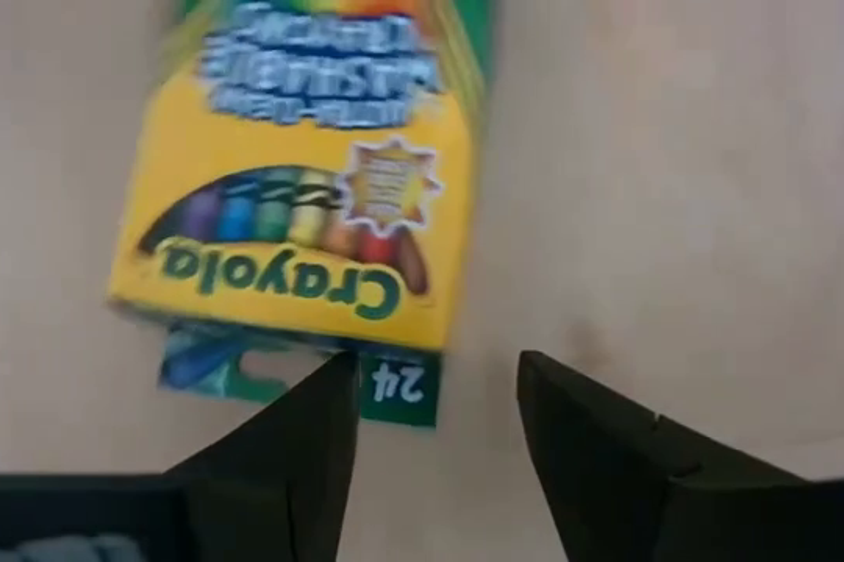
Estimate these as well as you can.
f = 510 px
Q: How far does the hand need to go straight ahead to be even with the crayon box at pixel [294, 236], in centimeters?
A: Approx. 0.7 centimeters.
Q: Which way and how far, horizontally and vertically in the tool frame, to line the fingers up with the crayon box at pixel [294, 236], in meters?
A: Left 0.030 meters, up 0.028 meters.
